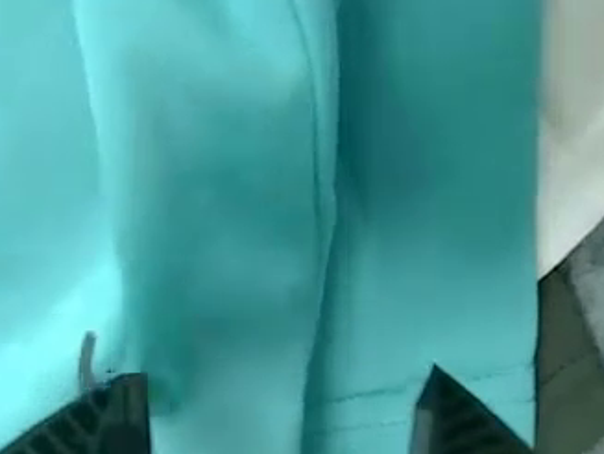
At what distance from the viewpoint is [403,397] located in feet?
0.552

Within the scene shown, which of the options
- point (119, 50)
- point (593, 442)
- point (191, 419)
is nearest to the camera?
point (119, 50)

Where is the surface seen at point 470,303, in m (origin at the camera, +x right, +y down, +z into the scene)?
(0.031, 0.014, 0.161)

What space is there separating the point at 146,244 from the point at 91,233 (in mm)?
19

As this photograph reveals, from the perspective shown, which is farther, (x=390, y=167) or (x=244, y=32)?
(x=390, y=167)

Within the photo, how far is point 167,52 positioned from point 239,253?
31 millimetres

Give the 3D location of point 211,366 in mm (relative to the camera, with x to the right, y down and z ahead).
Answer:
(-14, 21, 127)

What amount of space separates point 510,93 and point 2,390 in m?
0.101

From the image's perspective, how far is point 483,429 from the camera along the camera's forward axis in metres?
0.115

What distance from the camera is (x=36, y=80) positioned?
0.117m

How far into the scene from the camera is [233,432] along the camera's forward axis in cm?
13.4

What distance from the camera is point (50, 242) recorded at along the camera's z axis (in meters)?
0.129

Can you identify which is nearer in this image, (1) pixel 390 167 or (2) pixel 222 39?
(2) pixel 222 39

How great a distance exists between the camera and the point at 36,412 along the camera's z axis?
0.141m

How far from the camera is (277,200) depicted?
0.392 ft

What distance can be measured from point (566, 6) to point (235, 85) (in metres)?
0.067

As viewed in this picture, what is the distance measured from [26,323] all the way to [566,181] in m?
0.103

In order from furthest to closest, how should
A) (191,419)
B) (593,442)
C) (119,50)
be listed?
(593,442) → (191,419) → (119,50)

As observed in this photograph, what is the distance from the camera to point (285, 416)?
0.456 feet

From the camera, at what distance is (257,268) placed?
122mm

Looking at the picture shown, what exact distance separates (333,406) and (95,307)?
2.29 inches

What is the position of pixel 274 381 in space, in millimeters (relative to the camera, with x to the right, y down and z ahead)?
(-4, 25, 134)

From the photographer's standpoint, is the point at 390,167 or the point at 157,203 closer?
the point at 157,203
